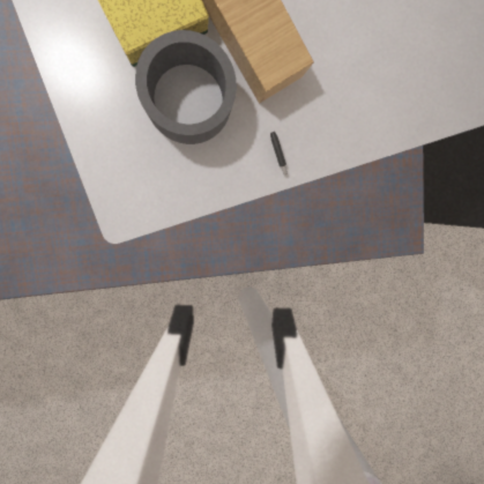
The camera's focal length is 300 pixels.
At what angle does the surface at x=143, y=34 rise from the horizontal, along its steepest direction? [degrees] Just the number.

0

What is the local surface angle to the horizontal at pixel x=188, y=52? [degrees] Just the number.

90

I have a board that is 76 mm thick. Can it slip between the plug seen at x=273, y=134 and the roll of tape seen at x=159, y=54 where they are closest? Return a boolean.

False

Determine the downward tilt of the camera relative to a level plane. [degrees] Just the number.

79

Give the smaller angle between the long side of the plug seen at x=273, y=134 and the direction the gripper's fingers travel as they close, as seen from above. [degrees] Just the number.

69

